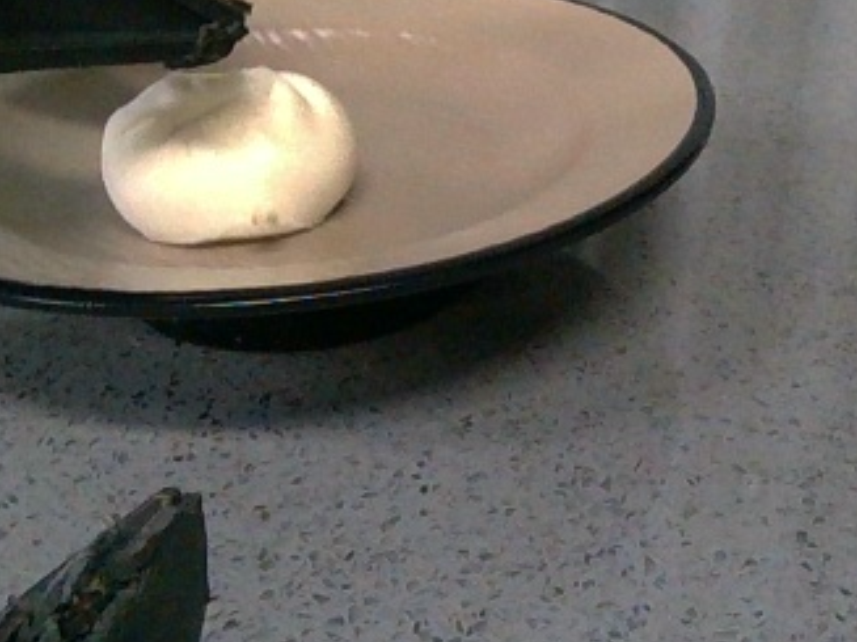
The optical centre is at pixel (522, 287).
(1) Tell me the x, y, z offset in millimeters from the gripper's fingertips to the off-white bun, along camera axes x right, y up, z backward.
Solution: (-75, 52, -133)
